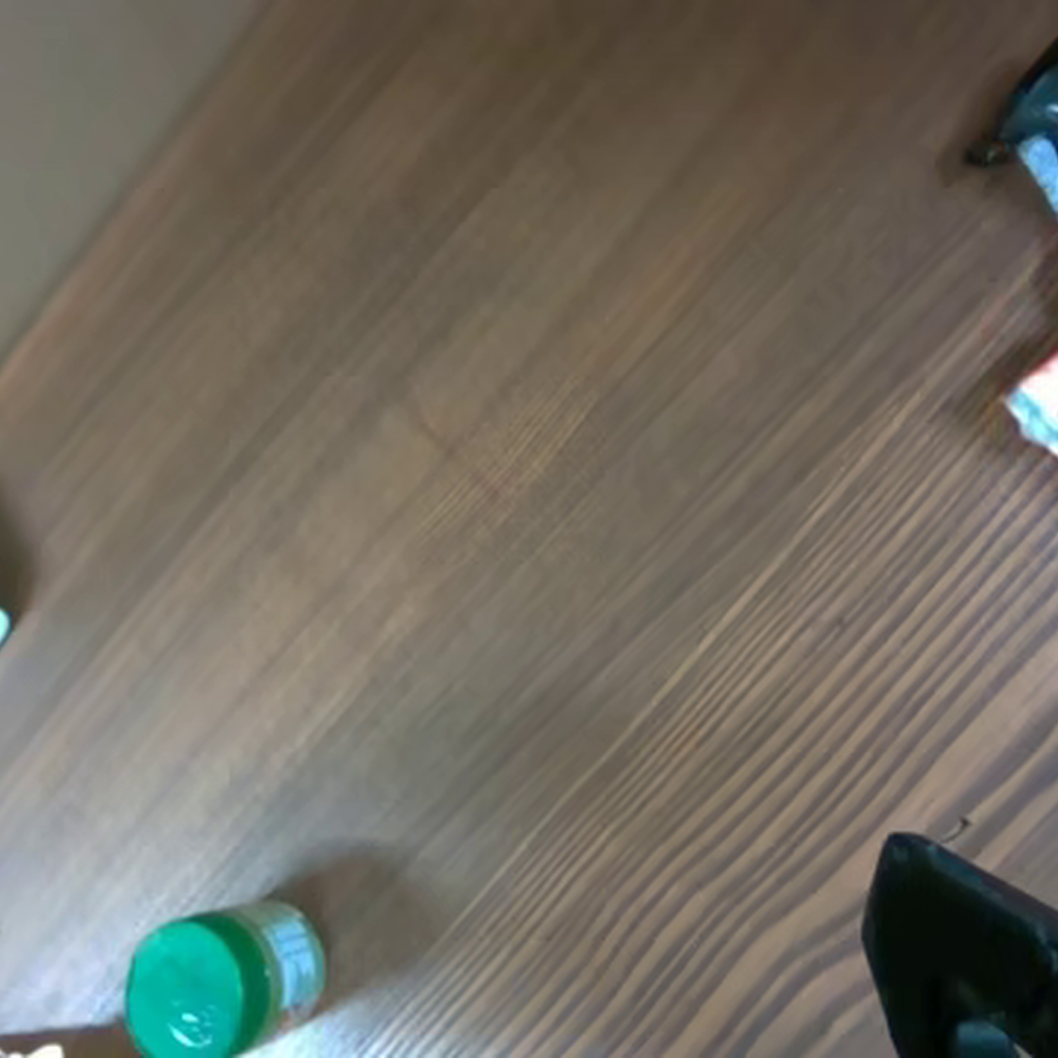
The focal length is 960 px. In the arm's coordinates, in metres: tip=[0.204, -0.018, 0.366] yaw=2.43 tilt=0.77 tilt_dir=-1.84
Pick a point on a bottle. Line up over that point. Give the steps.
Bottle: pixel (224, 985)
Going straight down, the gripper lands at: (731, 801)
Error right in the image ≈ -0.212 m
Error up in the image ≈ -0.081 m
Image right, in the arm's axes = (cos(yaw), sin(yaw)) = (cos(2.43), sin(2.43)) = (-0.757, 0.653)
Image up, in the arm's axes = (-sin(yaw), cos(yaw)) = (-0.653, -0.757)
Move = error right × image right + error up × image up = -0.212 × (-0.757, 0.653) + (-0.081) × (-0.653, -0.757) = (0.213, -0.077) m
Goal = tip + move = (0.204, -0.018) + (0.213, -0.077) = (0.417, -0.095) m
Distance to move = √(0.213² + (-0.077)²) = 0.226 m
Lined up to begin with (within 0.02 m)? 0.226 ≥ 0.02, so no
